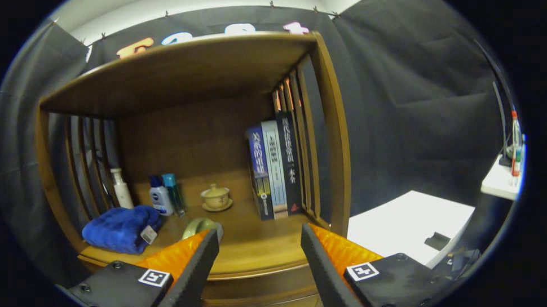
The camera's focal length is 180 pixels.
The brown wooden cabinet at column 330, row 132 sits 26 cm from the camera.
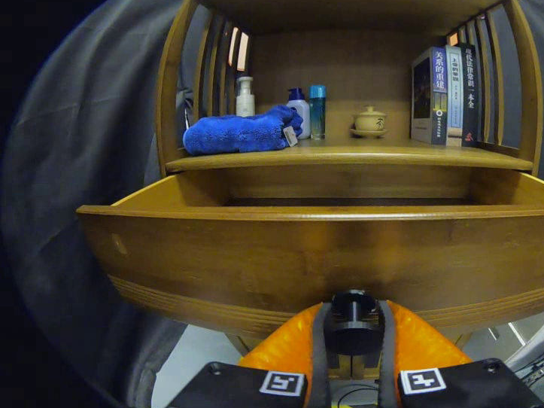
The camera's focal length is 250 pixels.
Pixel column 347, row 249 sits 15 cm from the camera.
